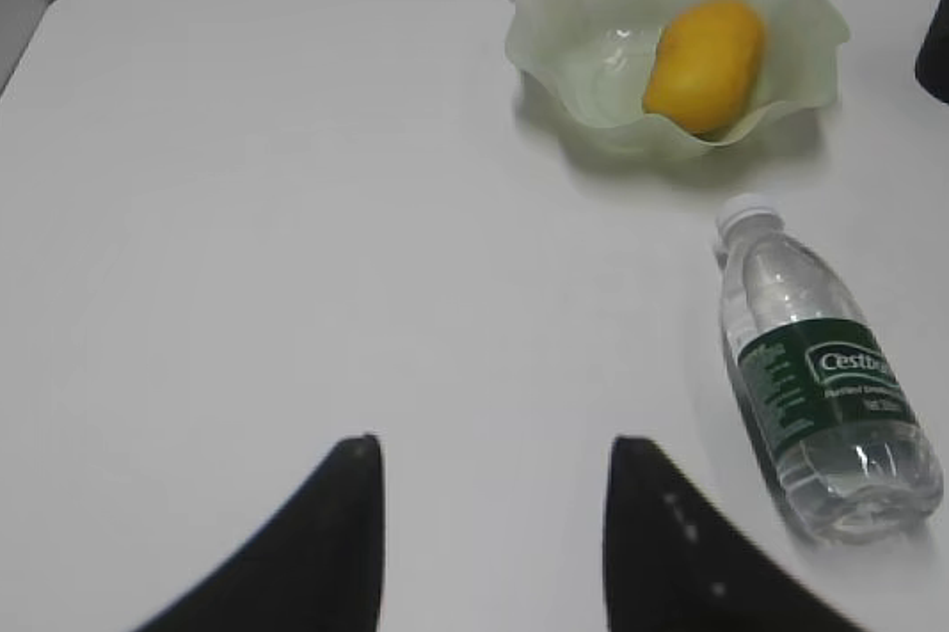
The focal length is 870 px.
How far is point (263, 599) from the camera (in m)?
0.08
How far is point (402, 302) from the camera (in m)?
0.46
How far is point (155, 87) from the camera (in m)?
0.60
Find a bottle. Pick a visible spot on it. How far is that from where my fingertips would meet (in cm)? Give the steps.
Where the fingertips would meet: pixel (492, 524), depth ≈ 12.0 cm
Bottle: pixel (853, 458), depth ≈ 33.9 cm
Ahead = object depth - fingertip depth = 33.9 - 12.0 = 21.9 cm
Right of the fingertips ≈ 14.4 cm
Down from the fingertips ≈ 3.9 cm
Total distance = sqrt(ahead^2 + right^2 + down^2) = sqrt(21.9^2 + 14.4^2 + 3.9^2) = 26.5 cm
